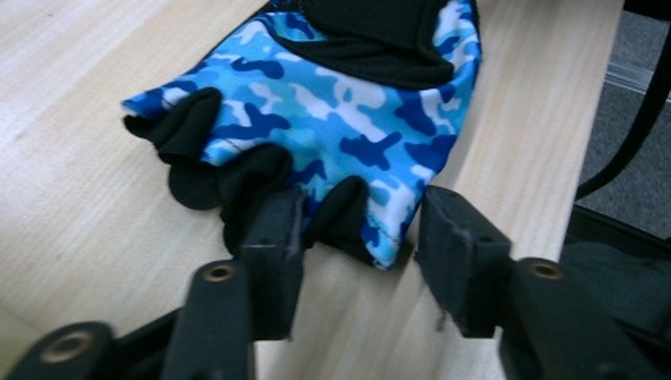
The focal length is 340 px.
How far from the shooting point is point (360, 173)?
0.097 metres

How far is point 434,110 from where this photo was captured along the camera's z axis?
0.107 meters

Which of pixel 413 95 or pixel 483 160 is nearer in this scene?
pixel 413 95

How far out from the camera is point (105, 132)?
12.9 cm

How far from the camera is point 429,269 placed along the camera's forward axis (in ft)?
0.287

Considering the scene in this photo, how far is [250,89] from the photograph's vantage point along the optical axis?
0.332ft

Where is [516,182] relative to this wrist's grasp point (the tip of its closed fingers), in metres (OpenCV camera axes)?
(0.056, -0.010, 0.009)

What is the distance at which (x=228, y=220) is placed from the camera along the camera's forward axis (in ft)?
0.304

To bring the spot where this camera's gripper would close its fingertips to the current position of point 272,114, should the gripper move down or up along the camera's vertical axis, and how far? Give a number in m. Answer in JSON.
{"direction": "up", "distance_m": 0.030}

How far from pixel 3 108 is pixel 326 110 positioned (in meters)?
0.130

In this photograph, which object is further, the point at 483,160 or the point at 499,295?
the point at 483,160

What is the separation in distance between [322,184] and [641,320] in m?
0.205

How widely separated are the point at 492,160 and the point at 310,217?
0.248ft

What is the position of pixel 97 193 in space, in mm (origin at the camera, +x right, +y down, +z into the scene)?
(-83, 1, 118)

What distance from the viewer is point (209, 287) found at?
2.41 inches

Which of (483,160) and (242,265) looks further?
(483,160)

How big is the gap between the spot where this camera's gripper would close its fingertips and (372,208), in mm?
24

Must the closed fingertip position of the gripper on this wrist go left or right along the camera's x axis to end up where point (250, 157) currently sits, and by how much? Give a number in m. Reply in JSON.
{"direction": "left", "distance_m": 0.031}

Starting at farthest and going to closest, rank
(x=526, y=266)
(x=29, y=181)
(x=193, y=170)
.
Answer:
(x=29, y=181), (x=193, y=170), (x=526, y=266)

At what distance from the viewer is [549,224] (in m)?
0.116

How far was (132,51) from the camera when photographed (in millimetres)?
147

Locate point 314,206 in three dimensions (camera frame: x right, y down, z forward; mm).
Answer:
(-6, 4, 92)

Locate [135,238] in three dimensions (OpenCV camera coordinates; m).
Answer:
(-0.066, 0.016, 0.112)

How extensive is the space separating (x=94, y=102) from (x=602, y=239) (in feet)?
1.212

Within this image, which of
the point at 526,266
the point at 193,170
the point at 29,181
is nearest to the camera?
the point at 526,266

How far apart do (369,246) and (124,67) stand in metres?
0.129

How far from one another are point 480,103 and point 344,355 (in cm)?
10.7
